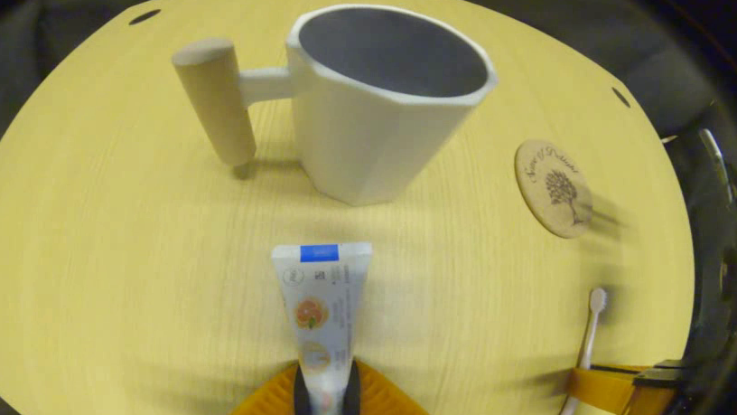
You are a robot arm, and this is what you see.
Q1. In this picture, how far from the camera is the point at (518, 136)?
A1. 24.6 cm

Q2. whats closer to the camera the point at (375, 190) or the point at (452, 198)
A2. the point at (375, 190)

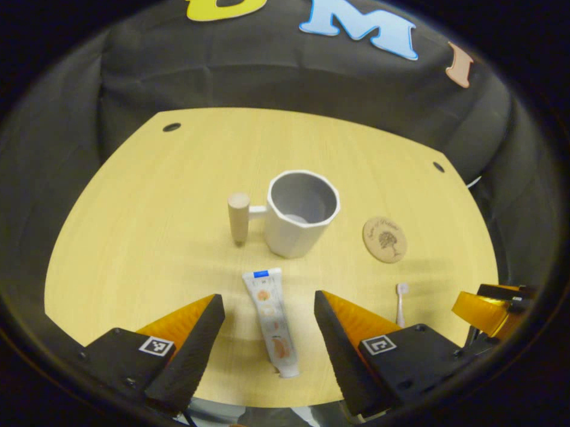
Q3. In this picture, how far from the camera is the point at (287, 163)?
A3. 43.0 cm

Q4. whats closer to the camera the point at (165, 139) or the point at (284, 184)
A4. the point at (284, 184)

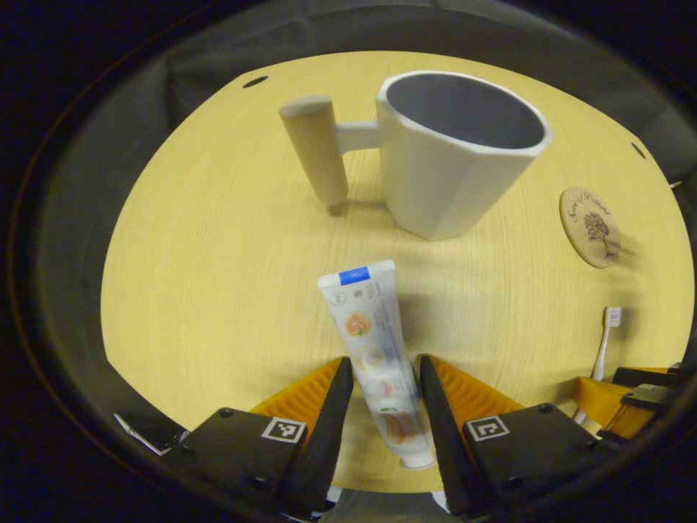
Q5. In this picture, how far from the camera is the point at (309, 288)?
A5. 18.1 cm

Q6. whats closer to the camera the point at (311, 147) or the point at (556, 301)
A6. the point at (311, 147)

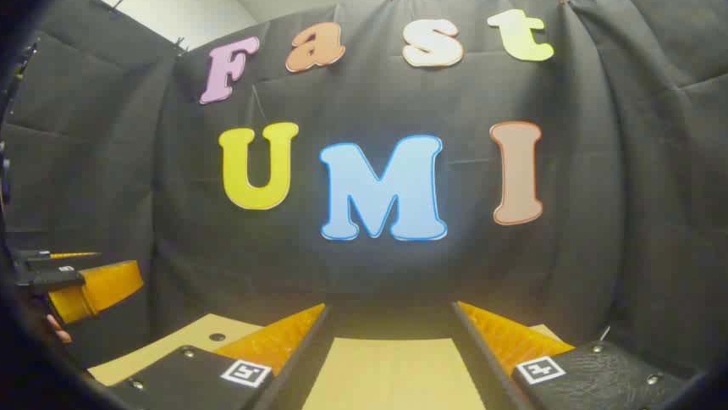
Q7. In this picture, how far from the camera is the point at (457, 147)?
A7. 65.8 cm

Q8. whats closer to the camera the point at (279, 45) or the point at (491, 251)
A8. the point at (491, 251)

